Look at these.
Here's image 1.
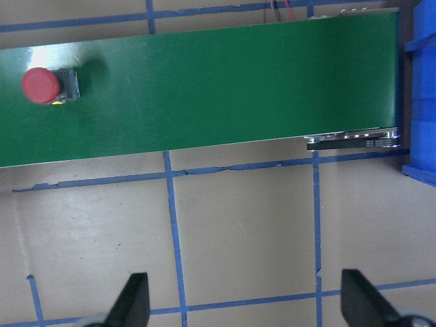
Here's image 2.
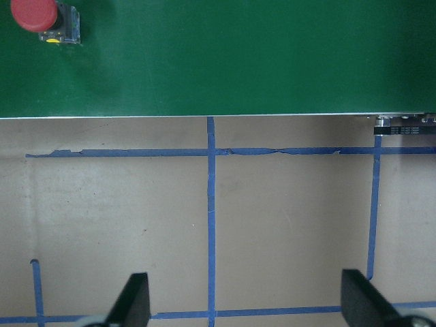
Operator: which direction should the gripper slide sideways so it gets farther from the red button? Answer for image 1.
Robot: Right.
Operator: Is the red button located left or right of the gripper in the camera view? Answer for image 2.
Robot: Left.
